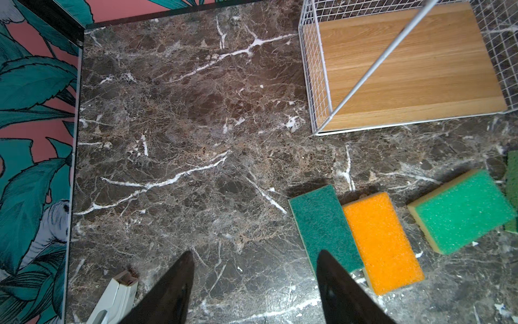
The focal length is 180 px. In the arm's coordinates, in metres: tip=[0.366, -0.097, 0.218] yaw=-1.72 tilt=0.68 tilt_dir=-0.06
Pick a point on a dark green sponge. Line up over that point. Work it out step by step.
Dark green sponge: at (322, 225)
Going straight down, the gripper lands at: (260, 219)
Gap right in the image ≈ 0.092 m
Gap up in the image ≈ -0.006 m
Image right, in the arm's axes = (cos(yaw), sin(yaw)) = (cos(-1.72), sin(-1.72)) = (-0.149, -0.989)
Image up, in the arm's axes = (-sin(yaw), cos(yaw)) = (0.989, -0.149)
Move = gap right · image right + gap up · image up = 0.092 · (-0.149, -0.989) + (-0.006) · (0.989, -0.149) = (-0.020, -0.090) m
New position = tip + move = (0.366, -0.097) + (-0.020, -0.090) = (0.346, -0.187) m
Distance to move = √((-0.020)² + (-0.090)²) = 0.092 m
Lined up before moving (within 0.02 m)? 0.092 ≥ 0.02, so no
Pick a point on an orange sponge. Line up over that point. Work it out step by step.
Orange sponge: at (392, 269)
Going straight down, the gripper lands at: (260, 219)
Gap right in the image ≈ 0.184 m
Gap up in the image ≈ -0.061 m
Image right, in the arm's axes = (cos(yaw), sin(yaw)) = (cos(-1.72), sin(-1.72)) = (-0.149, -0.989)
Image up, in the arm's axes = (-sin(yaw), cos(yaw)) = (0.989, -0.149)
Move = gap right · image right + gap up · image up = 0.184 · (-0.149, -0.989) + (-0.061) · (0.989, -0.149) = (-0.088, -0.173) m
New position = tip + move = (0.366, -0.097) + (-0.088, -0.173) = (0.278, -0.270) m
Distance to move = √((-0.088)² + (-0.173)²) = 0.194 m
Lined up before moving (within 0.02 m)? 0.194 ≥ 0.02, so no
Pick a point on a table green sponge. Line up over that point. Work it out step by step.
Table green sponge: at (466, 207)
Going straight down, the gripper lands at: (260, 219)
Gap right in the image ≈ 0.294 m
Gap up in the image ≈ 0.017 m
Image right, in the arm's axes = (cos(yaw), sin(yaw)) = (cos(-1.72), sin(-1.72)) = (-0.149, -0.989)
Image up, in the arm's axes = (-sin(yaw), cos(yaw)) = (0.989, -0.149)
Move = gap right · image right + gap up · image up = 0.294 · (-0.149, -0.989) + 0.017 · (0.989, -0.149) = (-0.027, -0.293) m
New position = tip + move = (0.366, -0.097) + (-0.027, -0.293) = (0.339, -0.390) m
Distance to move = √((-0.027)² + (-0.293)²) = 0.294 m
Lined up before moving (within 0.02 m)? 0.294 ≥ 0.02, so no
